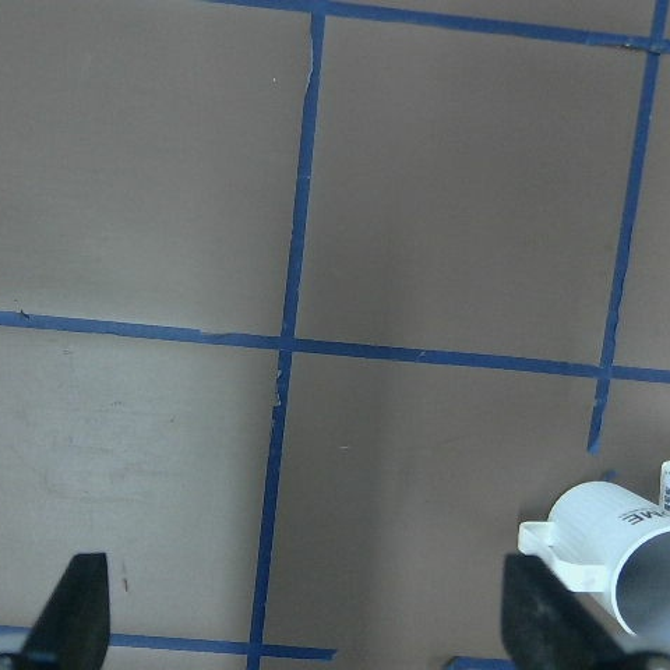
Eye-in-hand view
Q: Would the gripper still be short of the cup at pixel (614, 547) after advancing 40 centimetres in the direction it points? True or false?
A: false
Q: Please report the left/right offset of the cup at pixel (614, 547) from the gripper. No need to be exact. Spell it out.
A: right: twenty-one centimetres
